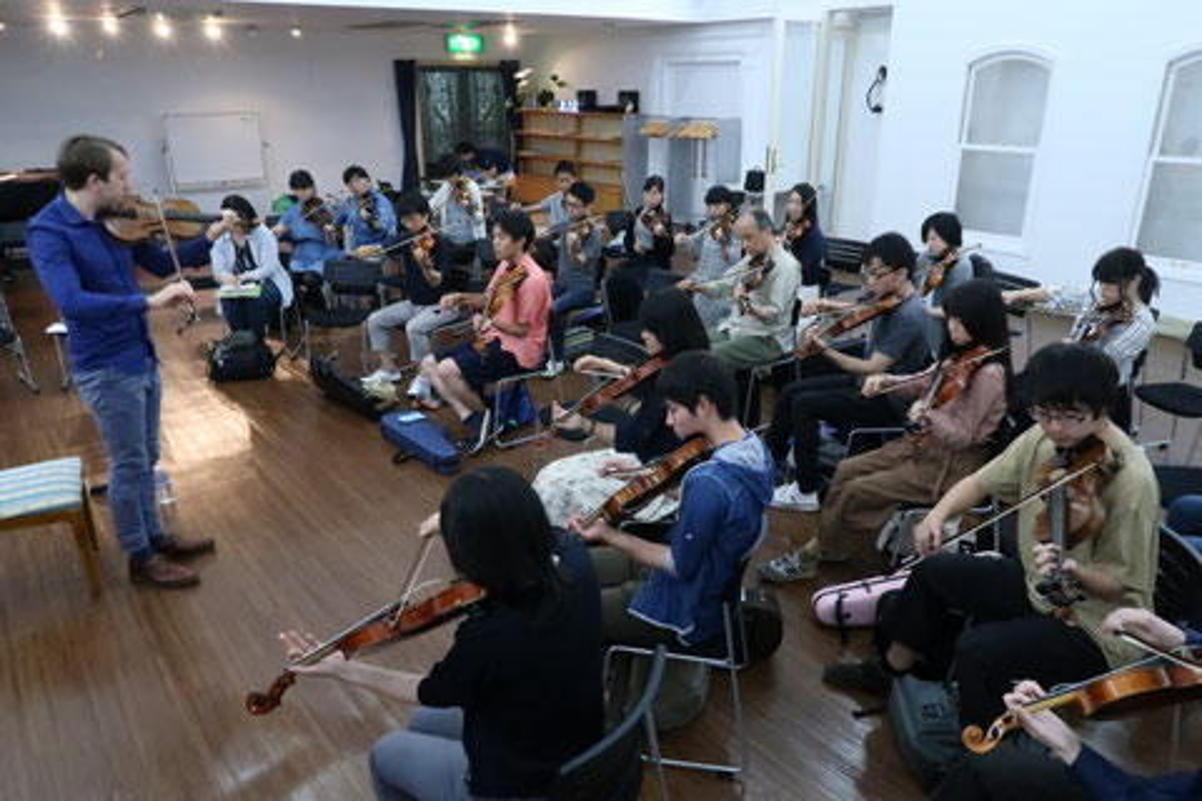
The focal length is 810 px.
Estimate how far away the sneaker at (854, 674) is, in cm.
269.7
